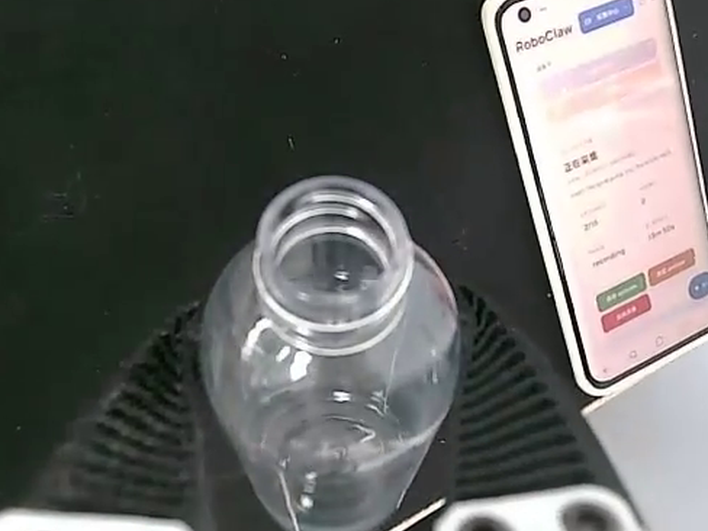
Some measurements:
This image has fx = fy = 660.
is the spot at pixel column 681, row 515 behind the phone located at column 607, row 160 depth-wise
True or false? True.
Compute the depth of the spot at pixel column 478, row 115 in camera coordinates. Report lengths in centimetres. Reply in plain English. From the lens, the spot at pixel column 478, row 115 is about 22.6 centimetres away.
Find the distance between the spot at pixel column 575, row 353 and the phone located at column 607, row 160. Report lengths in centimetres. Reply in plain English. The estimated distance from the phone located at column 607, row 160 to the spot at pixel column 575, row 353 is 7.6 centimetres.
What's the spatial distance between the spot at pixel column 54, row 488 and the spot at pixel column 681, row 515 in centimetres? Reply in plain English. Measured in 3D, the distance from the spot at pixel column 54, row 488 to the spot at pixel column 681, row 515 is 34.0 centimetres.
